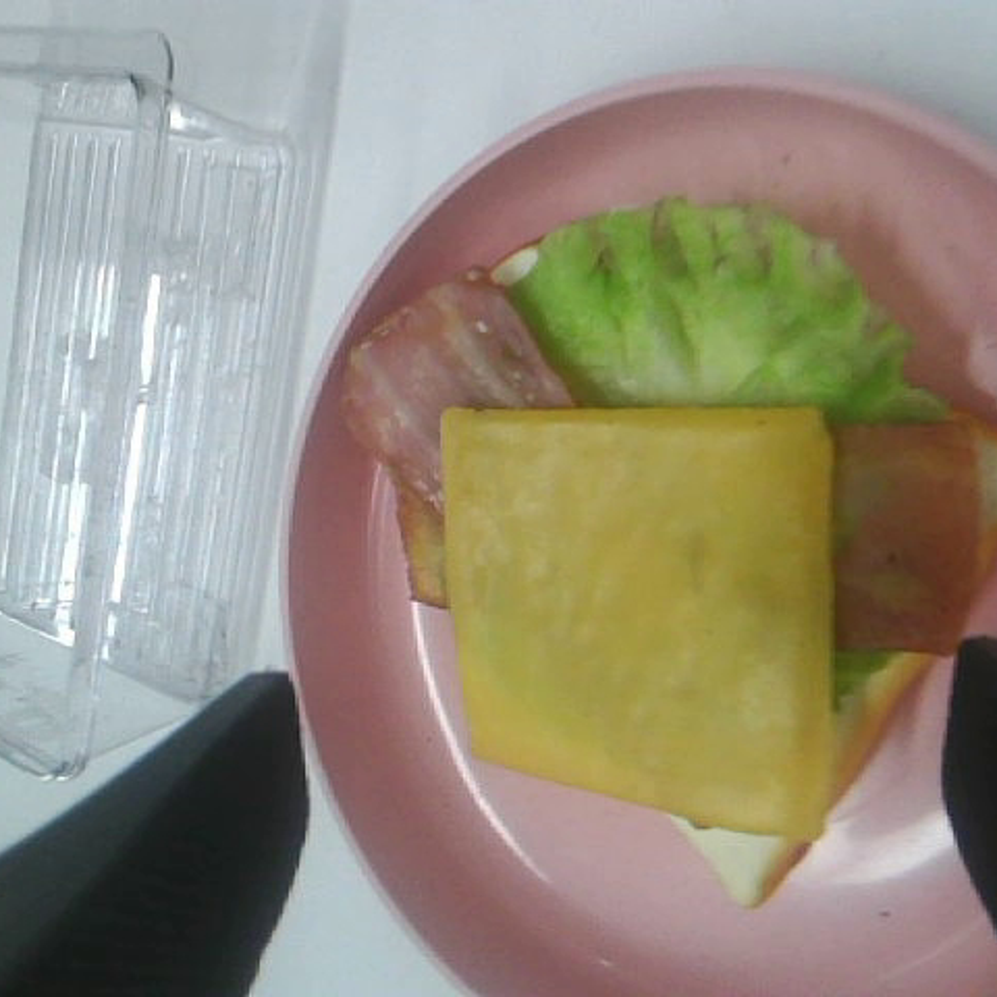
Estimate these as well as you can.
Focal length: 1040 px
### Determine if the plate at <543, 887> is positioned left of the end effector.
yes

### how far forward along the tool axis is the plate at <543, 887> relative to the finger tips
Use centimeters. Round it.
10 cm

